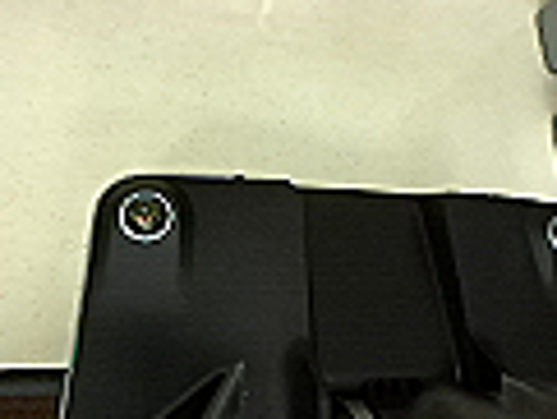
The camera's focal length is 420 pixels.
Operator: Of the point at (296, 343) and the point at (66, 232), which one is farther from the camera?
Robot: point at (66, 232)
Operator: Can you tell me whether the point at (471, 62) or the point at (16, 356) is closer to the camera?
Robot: point at (16, 356)
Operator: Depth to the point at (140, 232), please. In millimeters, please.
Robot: 439
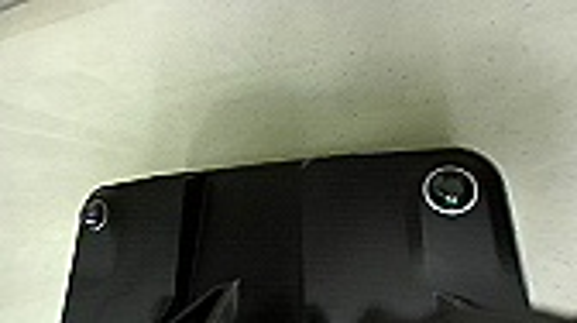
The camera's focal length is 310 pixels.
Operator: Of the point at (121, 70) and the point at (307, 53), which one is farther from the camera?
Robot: point at (121, 70)
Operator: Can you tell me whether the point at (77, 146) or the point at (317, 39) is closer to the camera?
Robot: point at (317, 39)
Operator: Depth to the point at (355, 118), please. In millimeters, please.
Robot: 693
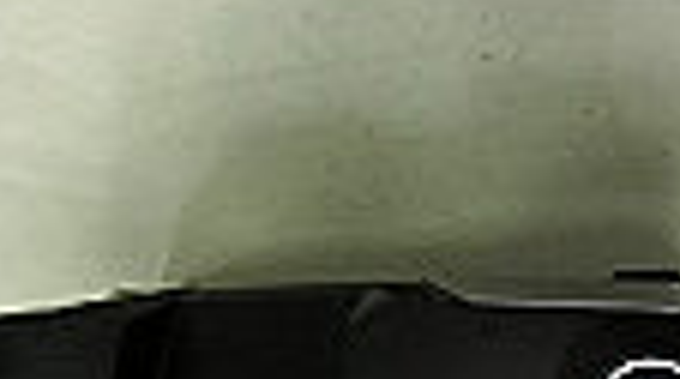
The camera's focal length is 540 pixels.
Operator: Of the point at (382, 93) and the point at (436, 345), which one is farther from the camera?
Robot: point at (382, 93)
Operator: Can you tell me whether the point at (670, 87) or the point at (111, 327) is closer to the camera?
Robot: point at (111, 327)
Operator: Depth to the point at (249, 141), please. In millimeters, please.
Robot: 765
